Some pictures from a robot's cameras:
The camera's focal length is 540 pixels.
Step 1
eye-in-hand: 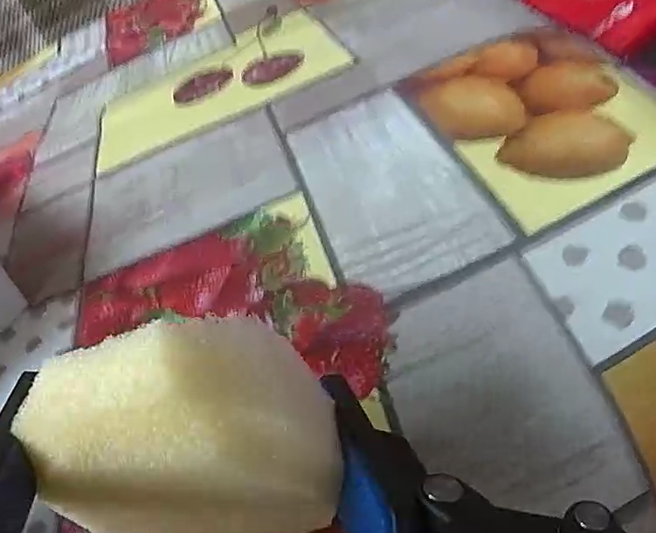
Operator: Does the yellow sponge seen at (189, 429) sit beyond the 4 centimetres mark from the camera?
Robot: yes
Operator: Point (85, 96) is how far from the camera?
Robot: 37.1 centimetres
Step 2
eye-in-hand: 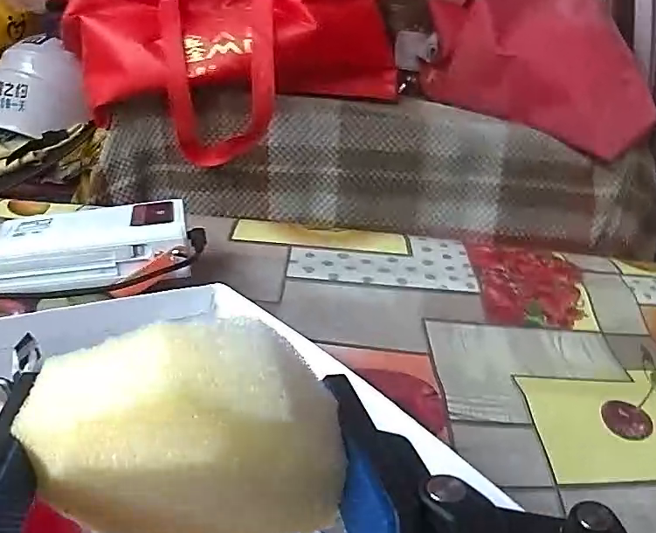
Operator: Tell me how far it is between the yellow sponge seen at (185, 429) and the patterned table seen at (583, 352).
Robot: 36.2 centimetres
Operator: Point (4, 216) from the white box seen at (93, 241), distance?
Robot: 19.7 centimetres
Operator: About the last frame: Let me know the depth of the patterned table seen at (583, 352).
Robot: 36.7 centimetres
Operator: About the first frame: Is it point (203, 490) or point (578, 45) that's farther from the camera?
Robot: point (578, 45)
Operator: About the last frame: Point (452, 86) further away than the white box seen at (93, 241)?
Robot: yes
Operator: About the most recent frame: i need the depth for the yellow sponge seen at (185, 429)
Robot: 7.8 centimetres
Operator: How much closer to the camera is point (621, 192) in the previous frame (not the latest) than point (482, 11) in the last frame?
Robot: 39.8 centimetres
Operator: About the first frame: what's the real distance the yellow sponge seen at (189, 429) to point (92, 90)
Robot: 37.5 centimetres
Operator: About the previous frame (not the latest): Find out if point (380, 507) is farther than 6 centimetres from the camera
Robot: yes
